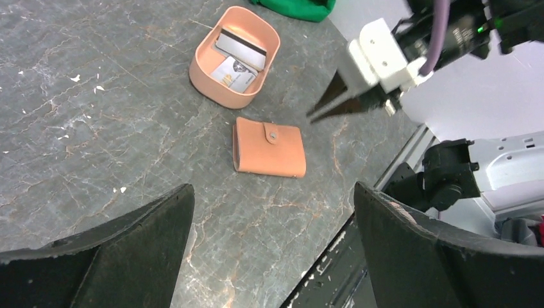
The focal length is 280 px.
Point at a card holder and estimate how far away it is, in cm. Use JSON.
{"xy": [269, 147], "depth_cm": 38.3}
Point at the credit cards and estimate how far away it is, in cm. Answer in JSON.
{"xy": [240, 55], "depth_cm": 45.8}
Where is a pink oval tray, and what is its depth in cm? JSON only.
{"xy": [212, 90], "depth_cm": 37.4}
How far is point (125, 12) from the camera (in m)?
0.39
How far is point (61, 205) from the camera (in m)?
0.26
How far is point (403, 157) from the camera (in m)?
0.60
